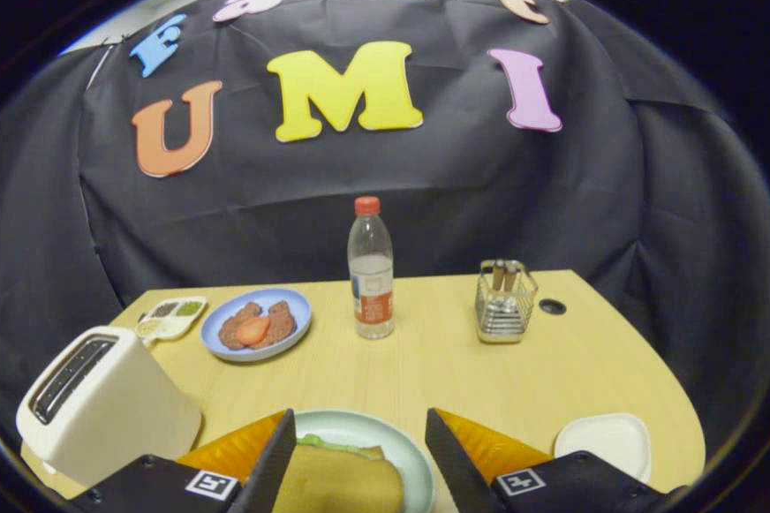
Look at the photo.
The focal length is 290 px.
In the depth comparison of the blue plate at (266, 297) and the plastic bottle, the closer one is the plastic bottle.
A gripper closing on the plastic bottle needs an opening of about 6.0 cm.
